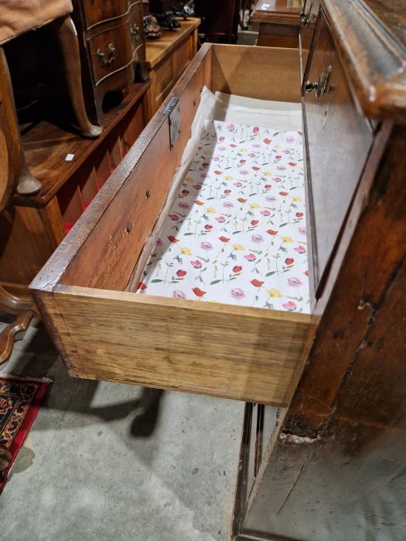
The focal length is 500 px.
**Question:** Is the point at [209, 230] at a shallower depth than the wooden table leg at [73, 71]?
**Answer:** Yes

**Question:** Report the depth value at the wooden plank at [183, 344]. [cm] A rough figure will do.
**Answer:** 80 centimetres

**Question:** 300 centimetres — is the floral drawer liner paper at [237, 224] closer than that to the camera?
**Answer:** Yes

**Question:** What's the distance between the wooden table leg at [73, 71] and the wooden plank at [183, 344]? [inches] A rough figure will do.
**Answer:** 45 inches

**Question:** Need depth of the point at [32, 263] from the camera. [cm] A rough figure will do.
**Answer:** 171 centimetres

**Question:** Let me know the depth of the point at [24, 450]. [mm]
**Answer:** 1428 millimetres

